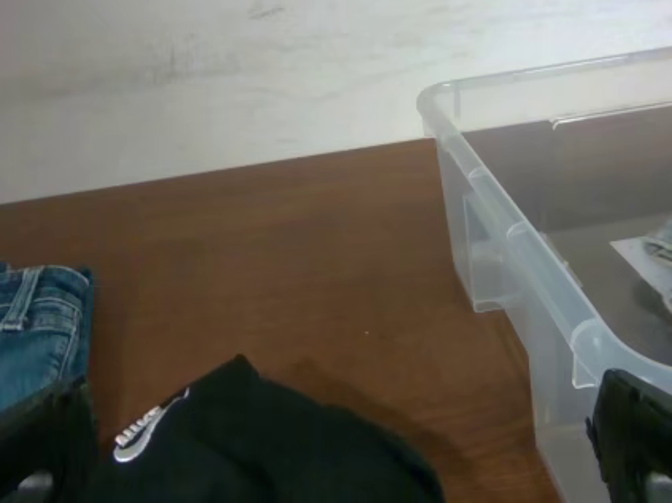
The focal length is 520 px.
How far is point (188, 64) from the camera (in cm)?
57.7
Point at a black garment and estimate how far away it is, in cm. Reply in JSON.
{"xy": [250, 445], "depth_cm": 23.8}
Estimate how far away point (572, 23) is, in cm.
57.7
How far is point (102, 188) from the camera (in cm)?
64.1
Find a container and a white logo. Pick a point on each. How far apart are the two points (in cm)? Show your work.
Container: pixel (582, 145), depth: about 36.5 cm
White logo: pixel (134, 438), depth: about 23.4 cm
Offset across the image: about 30.5 cm
Depth offset = 36.5 - 23.4 = 13.1 cm
Total distance = sqrt(offset across the image^2 + depth offset^2) = sqrt(30.5^2 + 13.1^2) = 33.2 cm
